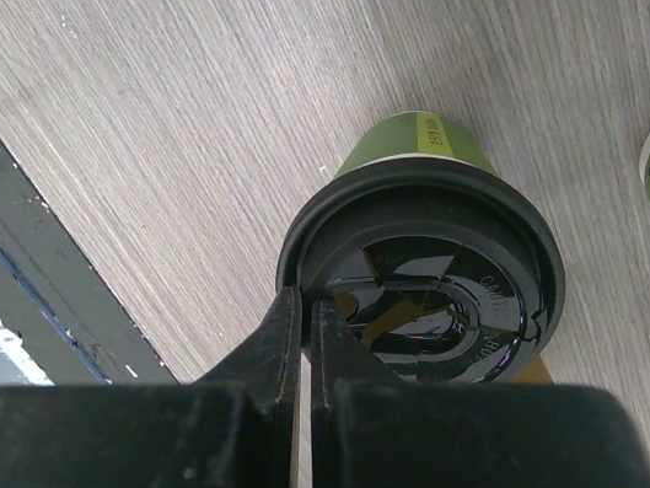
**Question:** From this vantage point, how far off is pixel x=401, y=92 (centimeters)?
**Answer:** ~23.4 centimeters

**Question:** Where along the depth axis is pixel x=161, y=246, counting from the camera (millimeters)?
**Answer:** ~302 millimeters

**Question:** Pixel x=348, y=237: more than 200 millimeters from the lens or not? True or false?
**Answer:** false

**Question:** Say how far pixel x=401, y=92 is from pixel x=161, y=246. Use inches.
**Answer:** ~6.8 inches

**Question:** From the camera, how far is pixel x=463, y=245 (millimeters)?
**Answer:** ~127 millimeters

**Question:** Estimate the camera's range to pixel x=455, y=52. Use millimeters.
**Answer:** ~221 millimeters

